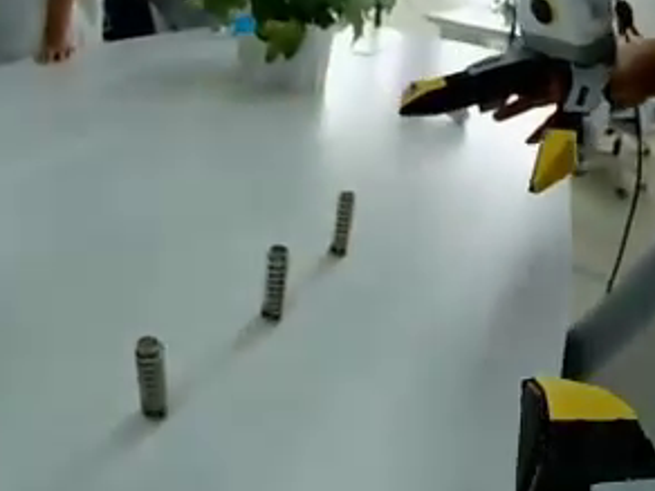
Is point column 631, row 189 further back in the scene than point column 32, row 281?
(A) No
(B) Yes
B

Is point column 635, row 50 further back in the scene than point column 30, row 70?
(A) No
(B) Yes
A

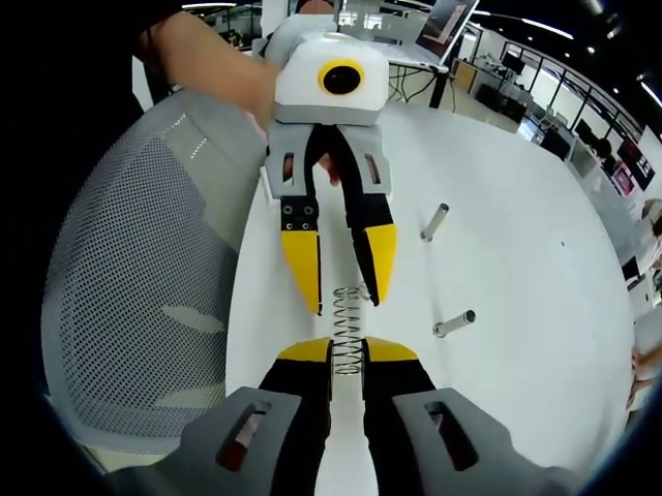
Is point column 481, row 115 further back in the scene than point column 349, row 349?
(A) Yes
(B) No
A

Is point column 203, row 160 further back in the scene than point column 317, row 123?
(A) No
(B) Yes
B

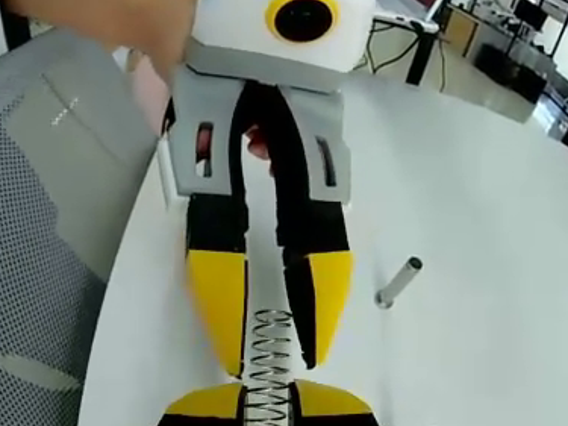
Is point column 368, row 252 further back in the scene than the table near column 146, row 343?
(A) No
(B) Yes
B

Is point column 268, row 366 further back in the scene than point column 32, row 156?
(A) No
(B) Yes
A

